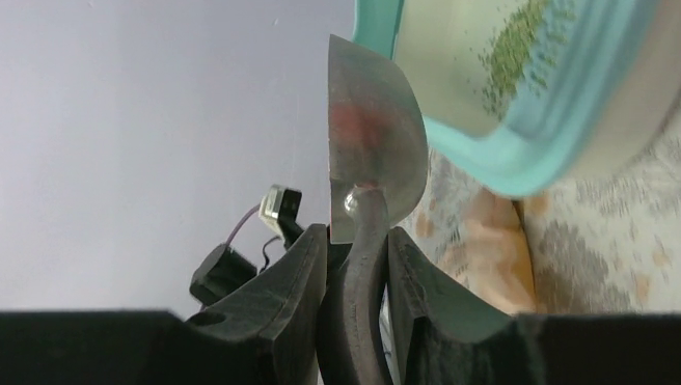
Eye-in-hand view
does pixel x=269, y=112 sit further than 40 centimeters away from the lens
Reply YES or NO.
YES.
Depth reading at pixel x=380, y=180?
About 16.1 centimeters.
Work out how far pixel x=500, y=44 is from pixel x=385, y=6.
I'd say 19.5 centimeters.
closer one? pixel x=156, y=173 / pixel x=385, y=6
Pixel x=385, y=6.
